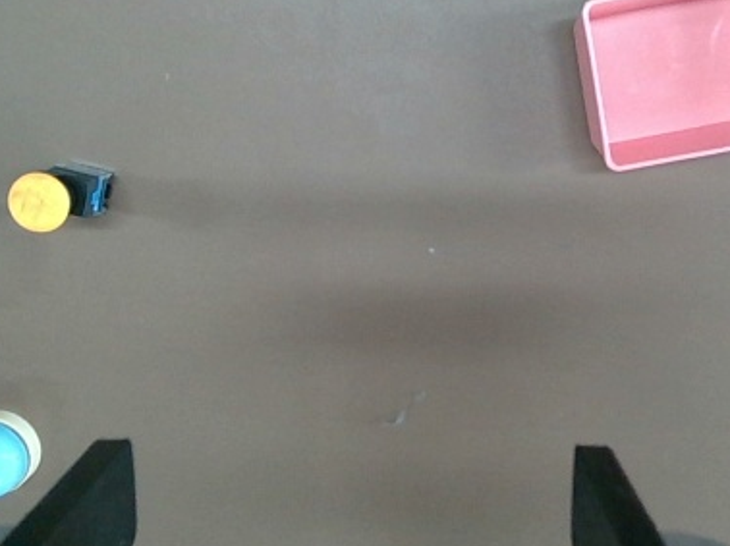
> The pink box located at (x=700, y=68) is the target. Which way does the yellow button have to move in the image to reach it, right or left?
Right
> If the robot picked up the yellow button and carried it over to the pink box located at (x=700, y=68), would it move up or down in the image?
Up
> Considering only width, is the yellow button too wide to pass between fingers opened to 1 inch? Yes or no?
Yes
